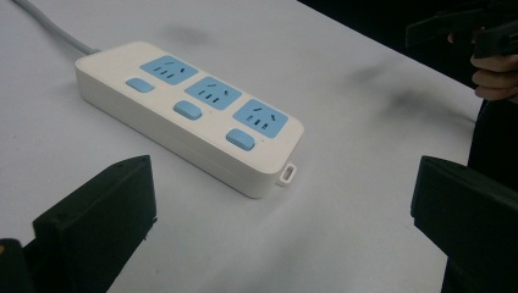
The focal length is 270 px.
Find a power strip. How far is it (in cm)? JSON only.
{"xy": [214, 125], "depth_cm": 17.7}
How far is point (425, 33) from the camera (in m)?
0.308
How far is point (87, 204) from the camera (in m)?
0.060
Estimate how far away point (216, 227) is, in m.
0.158
